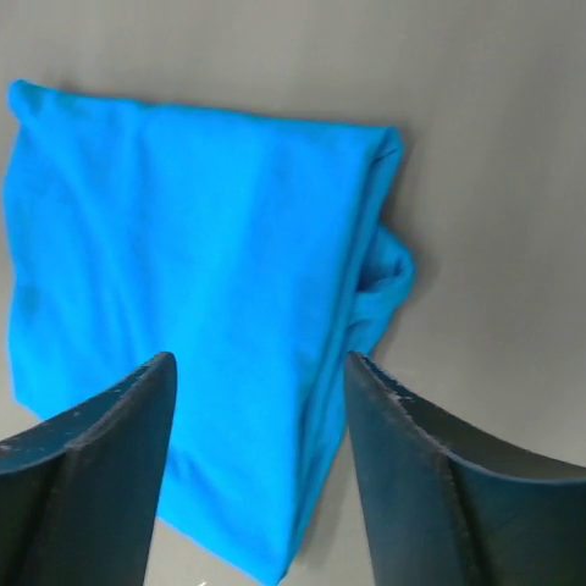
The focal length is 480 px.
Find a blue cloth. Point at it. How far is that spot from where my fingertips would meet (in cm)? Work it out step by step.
Where the fingertips would meet: pixel (258, 362), depth ≈ 14.9 cm
Blue cloth: pixel (213, 237), depth ≈ 22.0 cm
Ahead = object depth − fingertip depth = 22.0 − 14.9 = 7.1 cm
Right of the fingertips ≈ -2.3 cm
Down from the fingertips ≈ -4.7 cm
Straight-line distance = √(ahead² + right² + down²) = √(7.1² + (-2.3)² + (-4.7)²) = 8.8 cm
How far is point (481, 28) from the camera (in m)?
0.170
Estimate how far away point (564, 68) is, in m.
0.160
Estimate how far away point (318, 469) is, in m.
0.217
